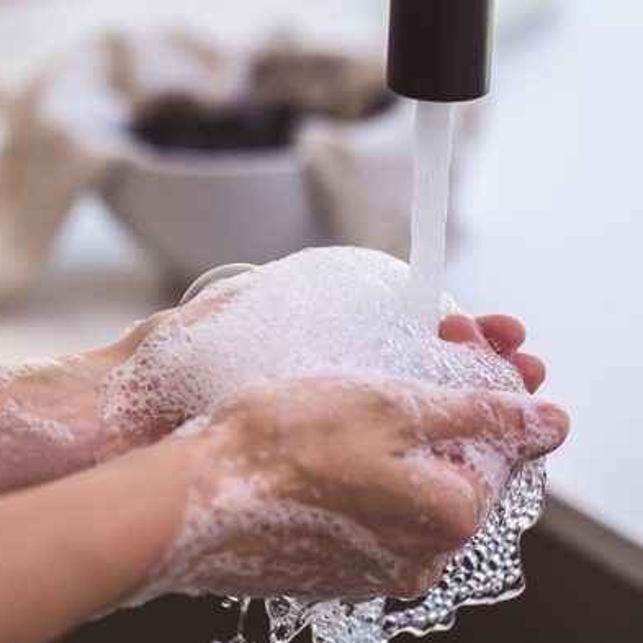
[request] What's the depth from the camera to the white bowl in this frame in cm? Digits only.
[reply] 148
